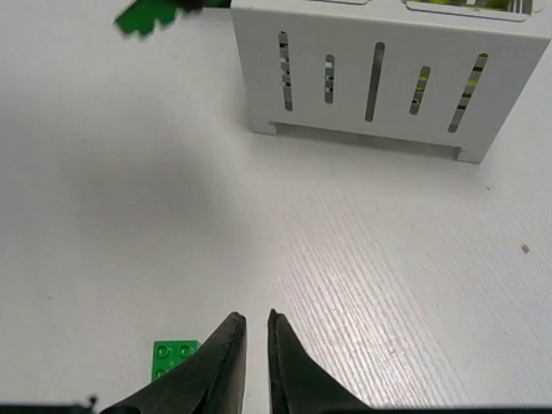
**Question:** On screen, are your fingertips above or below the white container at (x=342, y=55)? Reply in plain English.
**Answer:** The fingertips appear below the white container at (x=342, y=55) in the picture.

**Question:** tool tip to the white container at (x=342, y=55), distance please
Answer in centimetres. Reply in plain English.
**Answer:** Roughly 23.2 centimeters.

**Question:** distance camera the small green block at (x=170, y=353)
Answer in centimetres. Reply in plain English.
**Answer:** 34.6 centimeters.

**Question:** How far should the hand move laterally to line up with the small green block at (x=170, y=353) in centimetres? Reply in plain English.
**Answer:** About 7.0 centimeters left.

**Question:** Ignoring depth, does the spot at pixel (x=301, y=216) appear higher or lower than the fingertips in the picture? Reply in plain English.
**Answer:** In the picture, the spot at pixel (x=301, y=216) appears higher than the fingertips.

